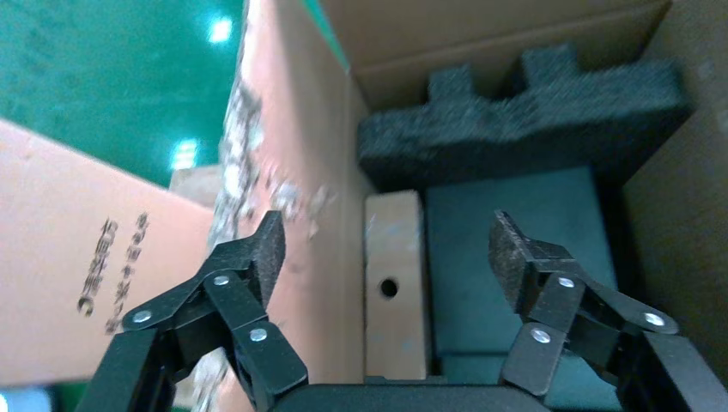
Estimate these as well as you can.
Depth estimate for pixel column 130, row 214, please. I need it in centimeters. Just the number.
84.5
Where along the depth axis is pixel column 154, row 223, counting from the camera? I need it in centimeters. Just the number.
91.3
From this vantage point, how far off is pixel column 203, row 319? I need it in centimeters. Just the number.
10.3
